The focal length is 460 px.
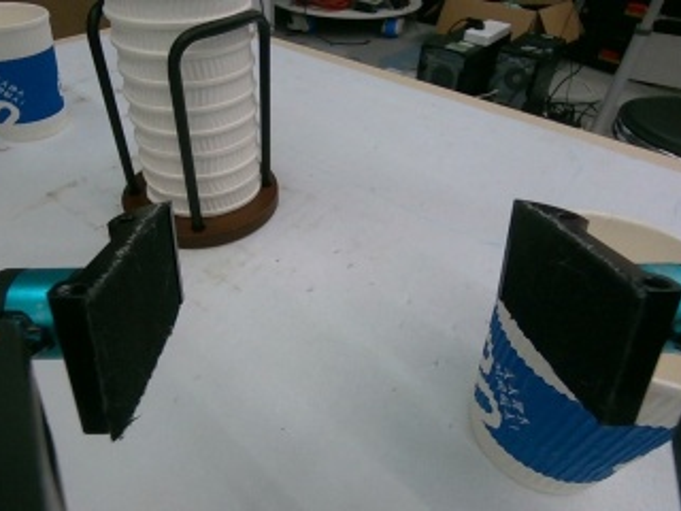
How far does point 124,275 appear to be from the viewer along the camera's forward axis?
77mm

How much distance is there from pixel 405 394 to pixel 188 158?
0.166 metres

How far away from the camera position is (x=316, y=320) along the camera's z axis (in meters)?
0.249

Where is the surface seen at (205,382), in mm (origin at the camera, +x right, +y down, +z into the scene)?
(-64, 60, 215)

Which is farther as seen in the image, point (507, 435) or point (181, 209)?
point (181, 209)

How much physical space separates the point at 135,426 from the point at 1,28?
1.012ft

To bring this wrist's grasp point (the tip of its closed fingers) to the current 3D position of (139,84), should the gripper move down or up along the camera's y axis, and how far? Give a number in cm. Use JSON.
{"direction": "up", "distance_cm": 9.8}

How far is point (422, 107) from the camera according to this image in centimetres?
47.0

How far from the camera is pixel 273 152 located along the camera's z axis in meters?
0.384

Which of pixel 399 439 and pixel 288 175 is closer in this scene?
pixel 399 439

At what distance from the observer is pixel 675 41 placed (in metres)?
1.580

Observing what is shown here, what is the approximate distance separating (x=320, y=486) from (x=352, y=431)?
0.091 ft

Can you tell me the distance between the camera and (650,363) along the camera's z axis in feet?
0.250

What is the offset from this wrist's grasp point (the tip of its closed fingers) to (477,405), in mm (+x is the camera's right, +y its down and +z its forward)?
(57, 56, 85)

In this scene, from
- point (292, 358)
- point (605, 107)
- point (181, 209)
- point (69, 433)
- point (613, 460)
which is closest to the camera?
point (613, 460)

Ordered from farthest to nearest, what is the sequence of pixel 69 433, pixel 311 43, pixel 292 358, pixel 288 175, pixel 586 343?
pixel 311 43 > pixel 288 175 > pixel 292 358 > pixel 69 433 > pixel 586 343

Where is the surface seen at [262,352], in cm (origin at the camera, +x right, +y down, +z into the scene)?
(-3.9, 4.9, 23.0)

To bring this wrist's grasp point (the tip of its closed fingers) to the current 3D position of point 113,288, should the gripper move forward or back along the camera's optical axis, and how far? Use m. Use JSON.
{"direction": "back", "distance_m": 0.040}

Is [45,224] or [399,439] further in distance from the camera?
[45,224]

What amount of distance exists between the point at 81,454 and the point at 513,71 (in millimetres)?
1768

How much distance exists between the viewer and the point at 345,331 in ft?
0.804

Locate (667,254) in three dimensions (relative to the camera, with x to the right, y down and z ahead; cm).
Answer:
(11.6, 0.0, 17.4)

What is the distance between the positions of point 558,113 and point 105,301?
2.165 m

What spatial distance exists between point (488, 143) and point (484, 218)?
0.384 feet

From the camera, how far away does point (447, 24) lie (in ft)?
8.160

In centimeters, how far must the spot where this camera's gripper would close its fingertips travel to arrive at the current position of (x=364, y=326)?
14.0

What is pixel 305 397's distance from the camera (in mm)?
213
